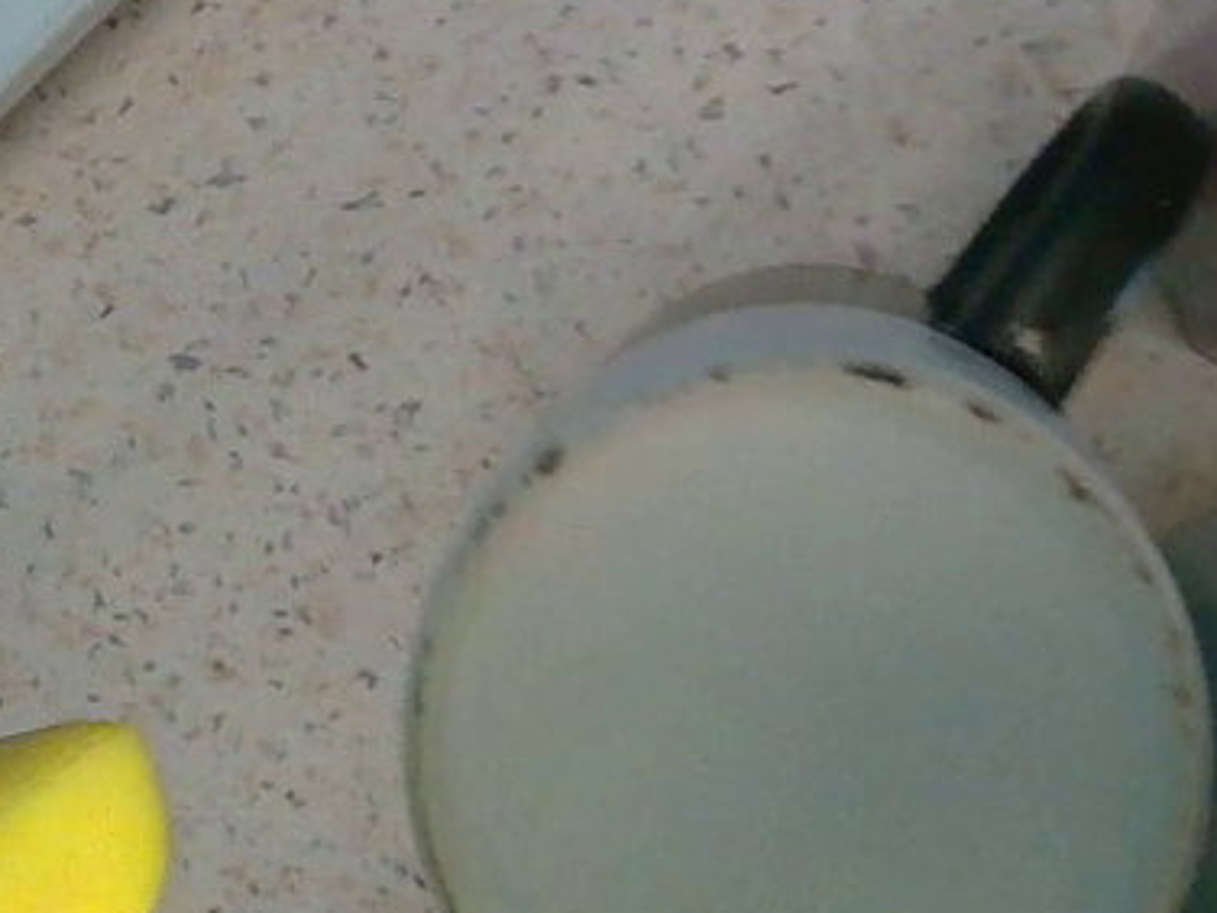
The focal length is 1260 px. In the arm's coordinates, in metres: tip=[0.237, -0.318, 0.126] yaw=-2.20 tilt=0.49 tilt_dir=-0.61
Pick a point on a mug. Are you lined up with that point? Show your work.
Mug: pixel (807, 704)
Where the gripper would land: (779, 754)
Offset right in the image ≈ 0.001 m
Offset up in the image ≈ 0.005 m
Image right, in the arm's axes = (cos(yaw), sin(yaw)) = (cos(-2.20), sin(-2.20)) = (-0.589, -0.808)
Image up, in the arm's axes = (-sin(yaw), cos(yaw)) = (0.808, -0.589)
Move = offset right * image right + offset up * image up = 0.001 * (-0.589, -0.808) + 0.005 * (0.808, -0.589) = (0.003, -0.004) m
Goal = tip + move = (0.237, -0.318) + (0.003, -0.004) = (0.240, -0.322) m
Distance to move = sqrt(0.003^2 + (-0.004)^2) = 0.005 m
Lined up (within 0.02 m)? 0.005 < 0.02, so yes
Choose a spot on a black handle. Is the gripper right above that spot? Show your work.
Black handle: pixel (1030, 293)
Where the gripper would land: (779, 754)
Offset right in the image ≈ 0.027 m
Offset up in the image ≈ 0.041 m
Image right, in the arm's axes = (cos(yaw), sin(yaw)) = (cos(-2.20), sin(-2.20)) = (-0.589, -0.808)
Image up, in the arm's axes = (-sin(yaw), cos(yaw)) = (0.808, -0.589)
Move = offset right * image right + offset up * image up = 0.027 * (-0.589, -0.808) + 0.041 * (0.808, -0.589) = (0.017, -0.046) m
Goal = tip + move = (0.237, -0.318) + (0.017, -0.046) = (0.254, -0.364) m
Distance to move = sqrt(0.017^2 + (-0.046)^2) = 0.049 m
Lined up (within 0.02 m)? 0.049 >= 0.02, so no
